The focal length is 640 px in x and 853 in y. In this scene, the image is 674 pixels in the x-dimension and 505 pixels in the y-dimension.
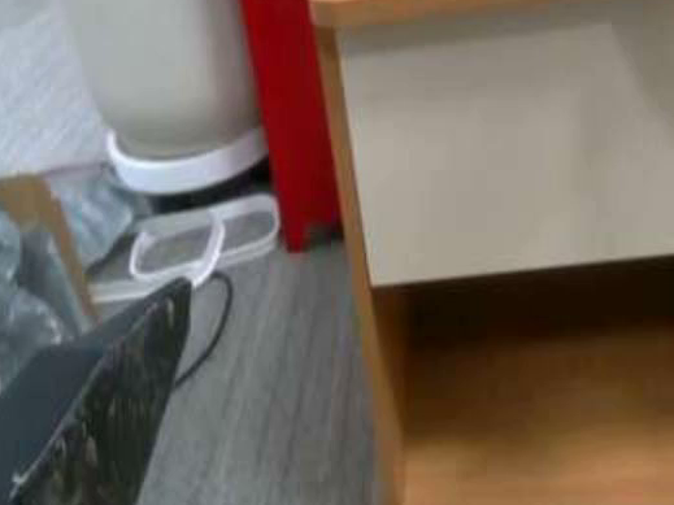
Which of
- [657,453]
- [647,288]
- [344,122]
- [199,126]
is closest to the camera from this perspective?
[344,122]

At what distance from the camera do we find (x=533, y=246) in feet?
1.423

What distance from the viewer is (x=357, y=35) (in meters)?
0.384

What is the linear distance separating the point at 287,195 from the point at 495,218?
1.994ft

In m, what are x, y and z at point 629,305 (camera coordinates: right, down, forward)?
(0.337, 0.046, 0.701)

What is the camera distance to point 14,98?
177.9 cm

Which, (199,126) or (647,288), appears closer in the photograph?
(647,288)

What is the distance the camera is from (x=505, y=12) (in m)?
0.366

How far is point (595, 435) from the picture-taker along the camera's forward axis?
1.941 feet

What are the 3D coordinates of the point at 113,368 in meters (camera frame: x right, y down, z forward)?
(-0.034, 0.013, 0.100)

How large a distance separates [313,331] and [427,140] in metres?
0.509

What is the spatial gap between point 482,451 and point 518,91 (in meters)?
0.313

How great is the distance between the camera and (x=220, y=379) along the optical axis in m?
0.861

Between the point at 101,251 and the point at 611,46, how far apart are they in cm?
90.3

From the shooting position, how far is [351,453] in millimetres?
730

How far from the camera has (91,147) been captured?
4.780ft

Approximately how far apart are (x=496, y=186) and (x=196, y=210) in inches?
30.63

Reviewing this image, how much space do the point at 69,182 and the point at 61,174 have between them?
0.022m

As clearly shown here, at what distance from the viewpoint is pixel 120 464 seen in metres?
0.101

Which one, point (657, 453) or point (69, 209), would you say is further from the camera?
point (69, 209)

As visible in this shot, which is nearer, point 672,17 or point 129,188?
point 672,17

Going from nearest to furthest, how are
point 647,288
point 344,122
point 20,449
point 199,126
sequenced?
point 20,449
point 344,122
point 647,288
point 199,126

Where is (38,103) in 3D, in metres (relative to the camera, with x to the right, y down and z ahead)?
(-0.768, -0.288, 1.711)
